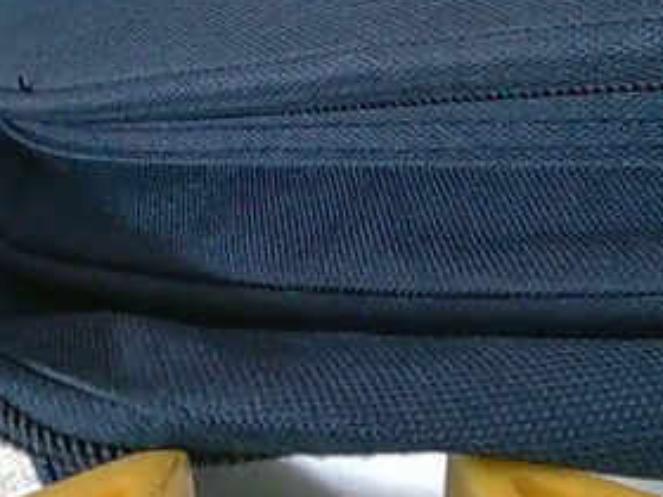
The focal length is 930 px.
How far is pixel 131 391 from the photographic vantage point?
3.61 inches

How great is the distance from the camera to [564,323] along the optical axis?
0.308 ft

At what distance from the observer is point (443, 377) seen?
8.6cm

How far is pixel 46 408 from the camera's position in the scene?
0.10m

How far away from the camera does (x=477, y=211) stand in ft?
0.32

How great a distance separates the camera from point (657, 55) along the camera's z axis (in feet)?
0.28

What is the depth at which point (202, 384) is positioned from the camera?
9.1 centimetres

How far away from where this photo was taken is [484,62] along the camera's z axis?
0.303 feet
